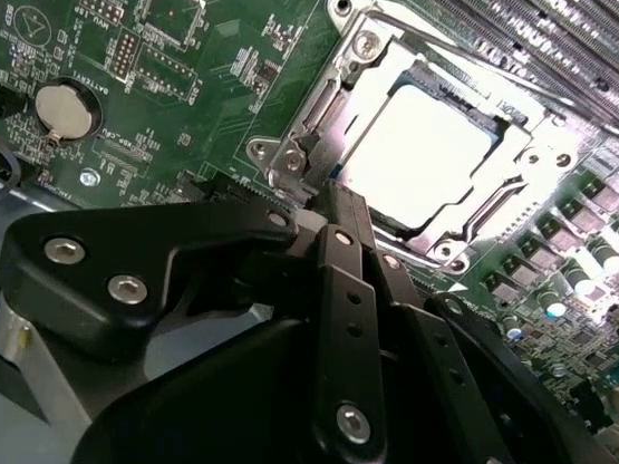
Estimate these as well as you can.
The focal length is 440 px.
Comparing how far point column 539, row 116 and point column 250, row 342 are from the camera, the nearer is point column 250, row 342.
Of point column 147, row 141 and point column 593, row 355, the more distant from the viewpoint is point column 593, row 355.
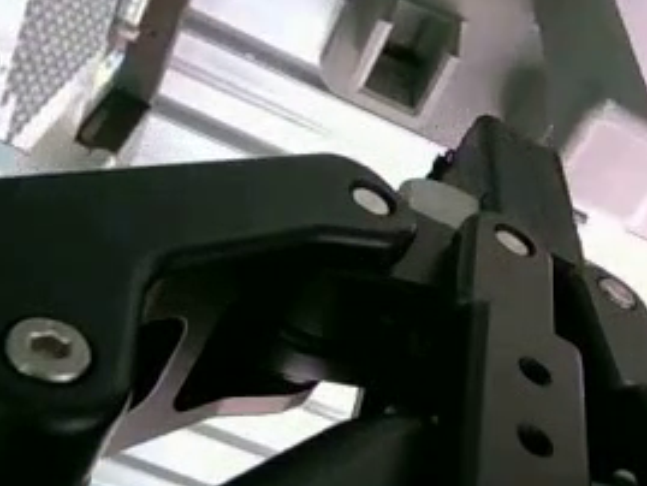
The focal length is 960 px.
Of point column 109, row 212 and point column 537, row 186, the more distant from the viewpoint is point column 537, row 186.
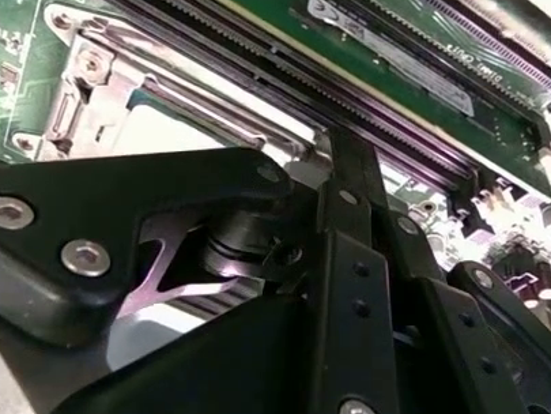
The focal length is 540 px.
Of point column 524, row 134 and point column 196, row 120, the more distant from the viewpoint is point column 196, row 120.
